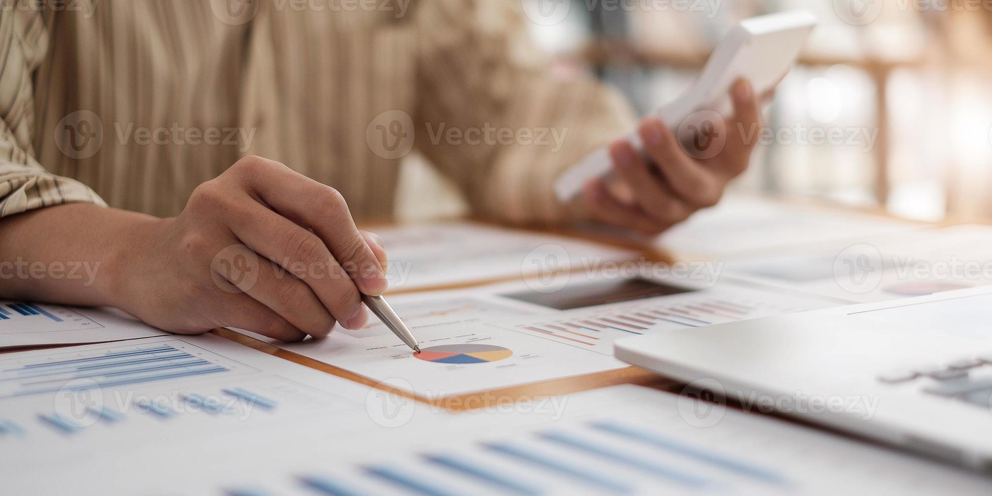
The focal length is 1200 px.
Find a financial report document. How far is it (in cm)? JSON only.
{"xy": [532, 330], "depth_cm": 54.8}
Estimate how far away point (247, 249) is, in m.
0.521
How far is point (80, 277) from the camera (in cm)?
57.1
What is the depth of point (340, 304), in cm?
51.8
